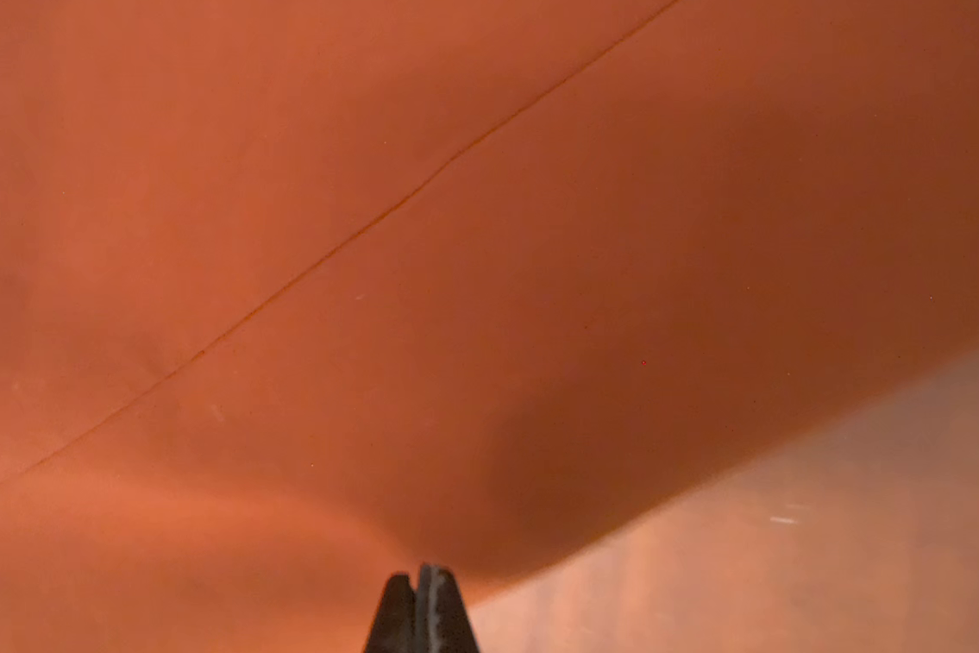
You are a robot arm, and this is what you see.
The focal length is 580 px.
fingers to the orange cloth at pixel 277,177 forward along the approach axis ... 55mm
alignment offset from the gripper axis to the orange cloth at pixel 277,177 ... Left 34mm, up 52mm
